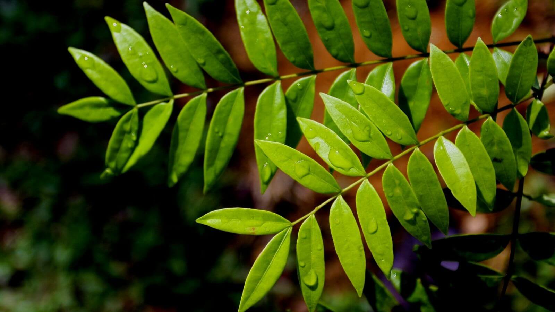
How long do you think the green leaflet at (269, 129) is in centimetres? Roughly is fine. Return JSON.
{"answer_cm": 5}

How far does the camera sit from the green leaflet at (269, 129) in centimetres? Roughly is fine. Return JSON.
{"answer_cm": 22}

Would you say the green leaflet at (269, 129) is wider than 2.7 cm? Return JSON.
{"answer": false}

